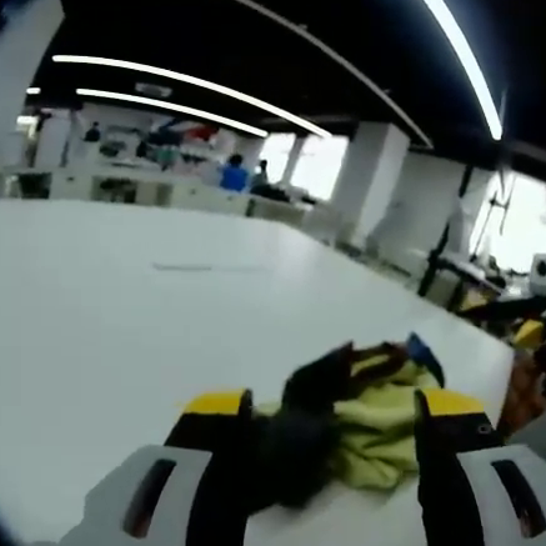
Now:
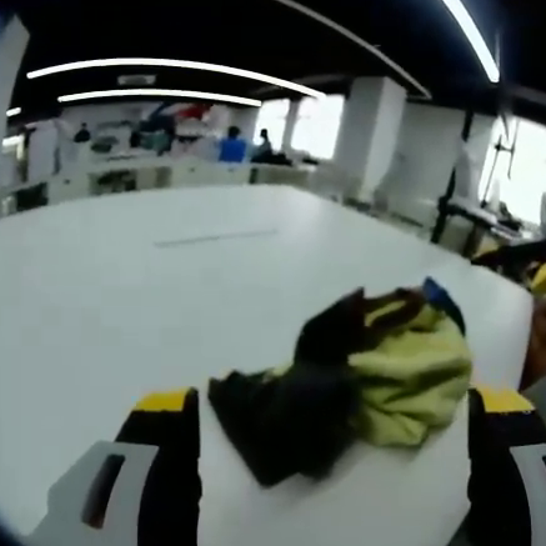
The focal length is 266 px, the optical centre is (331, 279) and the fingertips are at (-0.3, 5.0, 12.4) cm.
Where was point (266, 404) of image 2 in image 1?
[258, 439]
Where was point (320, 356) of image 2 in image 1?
[306, 401]
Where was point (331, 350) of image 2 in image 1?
[317, 396]
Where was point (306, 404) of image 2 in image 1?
[292, 443]
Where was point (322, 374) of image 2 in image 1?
[308, 417]
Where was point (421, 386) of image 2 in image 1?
[398, 435]
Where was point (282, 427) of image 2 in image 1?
[268, 462]
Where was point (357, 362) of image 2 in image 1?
[341, 410]
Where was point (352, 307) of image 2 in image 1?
[341, 359]
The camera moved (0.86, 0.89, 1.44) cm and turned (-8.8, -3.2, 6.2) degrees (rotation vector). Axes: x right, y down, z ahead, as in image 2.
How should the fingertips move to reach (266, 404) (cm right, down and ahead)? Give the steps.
In image 1: (258, 439)
Lens distortion: too large to triangulate
Depth by eye ≈ 16.3 cm
Right of the camera ≈ -4.4 cm
Down from the camera ≈ 8.5 cm
From the fingertips = (right, down, depth) - fingertips = (-4.4, 8.5, 16.3) - (-0.3, 5.0, 12.4) = (-4.1, 3.5, 3.9) cm
If I closed now, would that point be between the fingertips? no
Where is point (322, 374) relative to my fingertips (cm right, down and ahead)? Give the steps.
In image 1: (308, 417)
Lens distortion: too large to triangulate
Depth by eye ≈ 16.4 cm
Right of the camera ≈ -0.6 cm
Down from the camera ≈ 6.1 cm
From the fingertips = (right, down, depth) - fingertips = (-0.6, 6.1, 16.4) - (-0.3, 5.0, 12.4) = (-0.3, 1.1, 4.0) cm
If I closed now, would that point be between the fingertips? no
